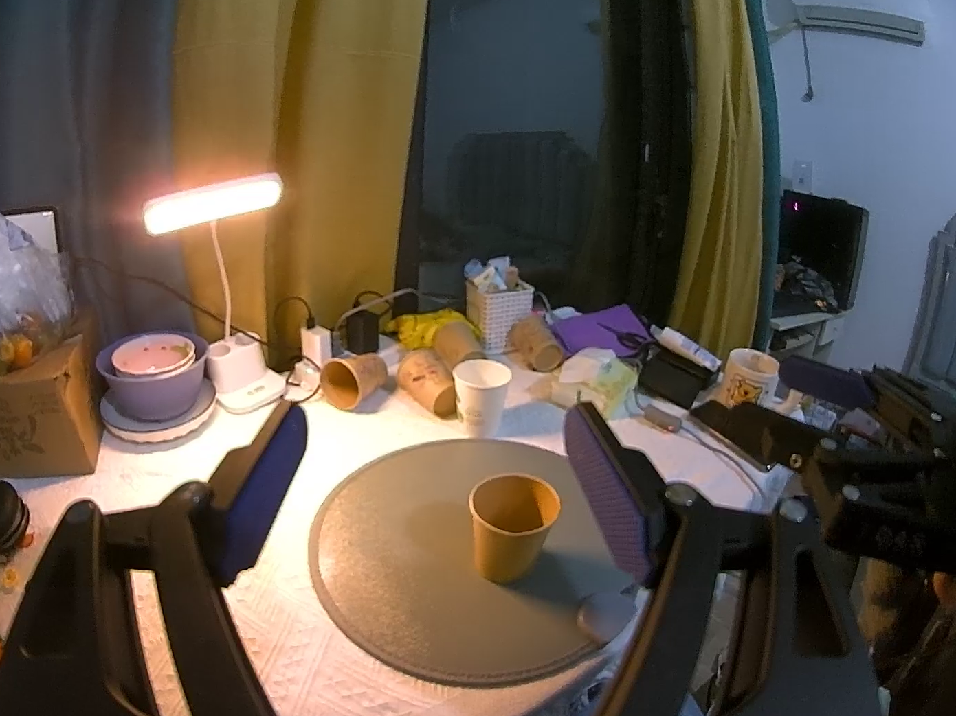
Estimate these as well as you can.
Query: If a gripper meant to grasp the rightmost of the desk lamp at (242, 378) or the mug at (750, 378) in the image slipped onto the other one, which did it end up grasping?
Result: the desk lamp
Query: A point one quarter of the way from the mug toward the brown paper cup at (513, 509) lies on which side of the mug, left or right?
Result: left
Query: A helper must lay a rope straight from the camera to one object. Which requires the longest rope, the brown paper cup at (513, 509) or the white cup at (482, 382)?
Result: the white cup
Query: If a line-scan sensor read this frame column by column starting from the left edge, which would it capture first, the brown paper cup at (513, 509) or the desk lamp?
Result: the desk lamp
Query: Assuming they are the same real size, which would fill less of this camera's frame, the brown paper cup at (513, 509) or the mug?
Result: the mug
